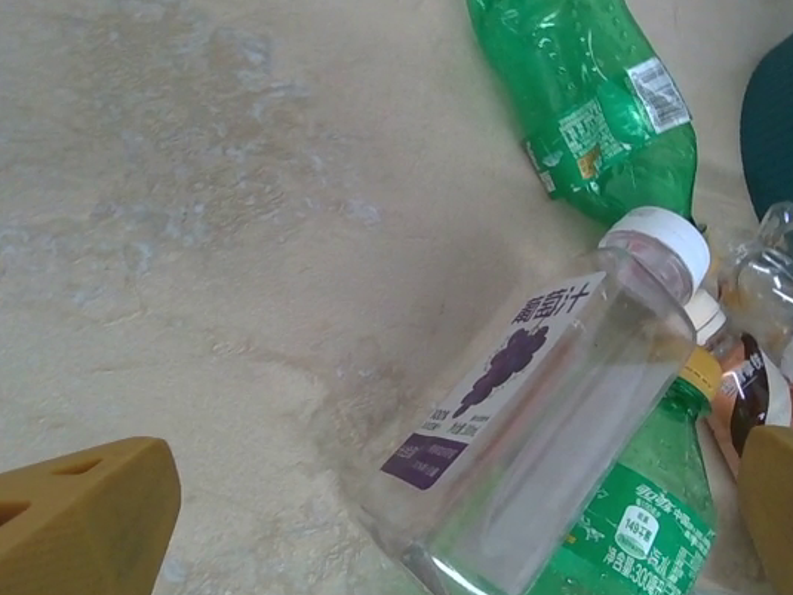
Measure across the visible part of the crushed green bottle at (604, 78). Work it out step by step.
Real size ≈ 6.5 cm
Edges: (516, 118), (656, 55)
Size in pixels = √((656 - 516)² + (118 - 55)²) = 154 px
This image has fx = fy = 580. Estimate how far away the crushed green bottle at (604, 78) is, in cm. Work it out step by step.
Depth = focal length × real size / size in pixels = 580 × 6.5 / 154 = 24.5 cm
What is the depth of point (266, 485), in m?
0.20
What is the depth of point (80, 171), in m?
0.20
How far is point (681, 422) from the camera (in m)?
0.21
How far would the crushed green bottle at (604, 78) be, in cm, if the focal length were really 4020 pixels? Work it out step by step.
Depth = focal length × real size / size in pixels = 4020 × 6.5 / 154 = 169.7 cm
